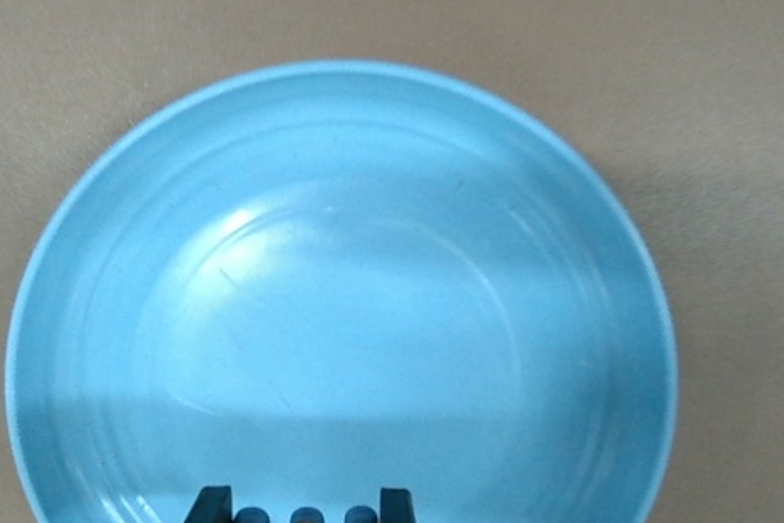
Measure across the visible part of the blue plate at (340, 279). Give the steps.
True size ~ 19.0 cm
Edges: (13, 317), (671, 333)
Apparent size = sqrt((671 - 13)**2 + (333 - 317)**2) = 658 px
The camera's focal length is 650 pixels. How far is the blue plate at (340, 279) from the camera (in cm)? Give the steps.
Depth = focal length * true size / apparent size = 650 * 19.0 / 658 = 18.8 cm
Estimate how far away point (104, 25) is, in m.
0.197
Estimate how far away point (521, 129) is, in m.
0.178
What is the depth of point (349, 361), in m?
0.211
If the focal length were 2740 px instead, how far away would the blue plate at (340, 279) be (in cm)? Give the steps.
Depth = focal length * true size / apparent size = 2740 * 19.0 / 658 = 79.1 cm
